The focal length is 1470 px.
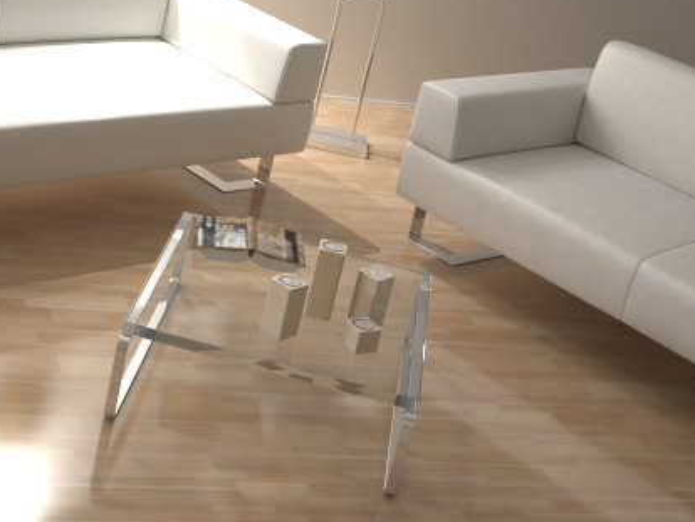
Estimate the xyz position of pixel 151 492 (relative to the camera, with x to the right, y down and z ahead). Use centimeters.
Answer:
(-43, 51, 327)

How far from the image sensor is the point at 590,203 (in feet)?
14.6

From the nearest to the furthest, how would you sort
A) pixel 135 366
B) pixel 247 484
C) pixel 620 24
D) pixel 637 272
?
1. pixel 247 484
2. pixel 135 366
3. pixel 637 272
4. pixel 620 24

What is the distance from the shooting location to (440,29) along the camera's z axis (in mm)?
6197

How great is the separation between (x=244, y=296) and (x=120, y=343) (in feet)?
1.32

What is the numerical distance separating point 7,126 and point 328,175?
1.58 m

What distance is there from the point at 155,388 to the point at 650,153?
1.93 metres

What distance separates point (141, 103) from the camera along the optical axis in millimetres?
4396

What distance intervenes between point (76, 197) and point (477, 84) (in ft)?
4.32

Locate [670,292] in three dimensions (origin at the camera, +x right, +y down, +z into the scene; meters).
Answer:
(0.86, 0.08, 4.12)

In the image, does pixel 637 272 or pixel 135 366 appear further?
pixel 637 272

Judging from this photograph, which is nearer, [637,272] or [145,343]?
[145,343]

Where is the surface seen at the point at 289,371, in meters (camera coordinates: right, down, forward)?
(-0.14, 0.25, 3.42)

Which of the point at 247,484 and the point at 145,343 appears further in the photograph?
the point at 145,343

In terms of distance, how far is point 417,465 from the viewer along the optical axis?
144 inches

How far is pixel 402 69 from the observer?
6.22 metres

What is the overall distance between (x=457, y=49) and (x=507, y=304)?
1912 millimetres

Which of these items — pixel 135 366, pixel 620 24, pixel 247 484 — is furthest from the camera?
pixel 620 24

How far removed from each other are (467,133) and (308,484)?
1.51 metres

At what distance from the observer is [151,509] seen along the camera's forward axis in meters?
3.22

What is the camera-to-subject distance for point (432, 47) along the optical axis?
6222mm

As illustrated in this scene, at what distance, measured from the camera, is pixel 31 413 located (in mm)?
3430

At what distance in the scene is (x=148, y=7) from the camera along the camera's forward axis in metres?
4.96
